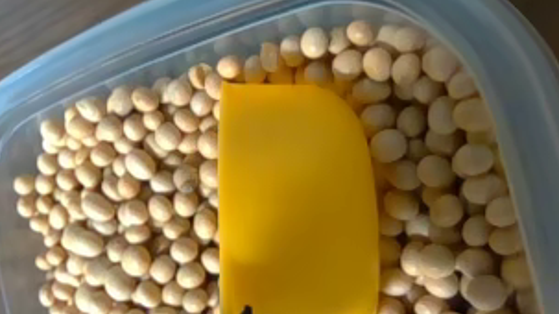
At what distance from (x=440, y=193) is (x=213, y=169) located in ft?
0.16

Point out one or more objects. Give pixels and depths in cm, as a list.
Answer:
- yellow scoop [297,211]: 11.0 cm

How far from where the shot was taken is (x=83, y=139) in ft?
0.52

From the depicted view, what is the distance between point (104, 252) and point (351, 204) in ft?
0.27

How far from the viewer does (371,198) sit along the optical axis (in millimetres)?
117

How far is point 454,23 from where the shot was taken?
0.322 feet

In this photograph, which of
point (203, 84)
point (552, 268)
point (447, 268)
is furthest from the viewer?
point (203, 84)

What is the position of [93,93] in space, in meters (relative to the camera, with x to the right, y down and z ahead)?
(-0.047, -0.016, 0.147)

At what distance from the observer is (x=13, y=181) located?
0.552 ft

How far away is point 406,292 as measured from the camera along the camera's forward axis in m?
0.12

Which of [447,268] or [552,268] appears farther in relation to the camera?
[447,268]

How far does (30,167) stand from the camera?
6.59 inches

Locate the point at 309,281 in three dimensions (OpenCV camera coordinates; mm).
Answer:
(5, 22, 109)

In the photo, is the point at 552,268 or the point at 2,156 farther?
the point at 2,156

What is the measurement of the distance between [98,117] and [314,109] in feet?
0.21

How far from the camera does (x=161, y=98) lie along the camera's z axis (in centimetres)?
14.6

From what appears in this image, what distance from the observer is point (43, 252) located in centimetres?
17.6

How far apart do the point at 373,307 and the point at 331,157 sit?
30 mm
